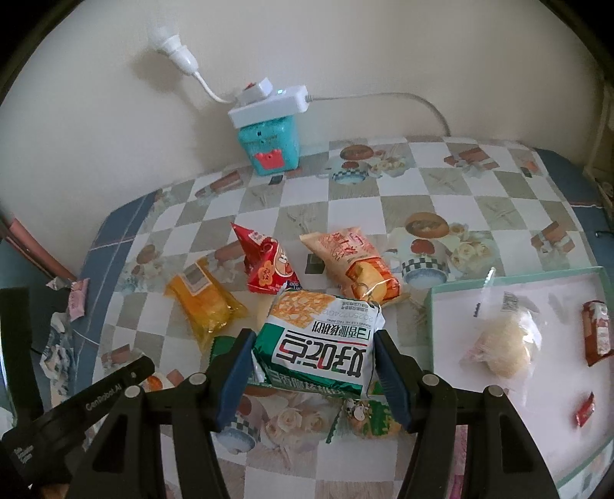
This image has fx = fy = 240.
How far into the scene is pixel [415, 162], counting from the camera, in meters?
0.296 metres

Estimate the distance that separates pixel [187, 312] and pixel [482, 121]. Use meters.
0.536 metres

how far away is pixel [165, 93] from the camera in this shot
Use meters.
0.260 metres

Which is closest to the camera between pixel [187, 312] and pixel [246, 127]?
pixel [187, 312]

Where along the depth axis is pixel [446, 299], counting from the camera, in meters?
0.175 metres

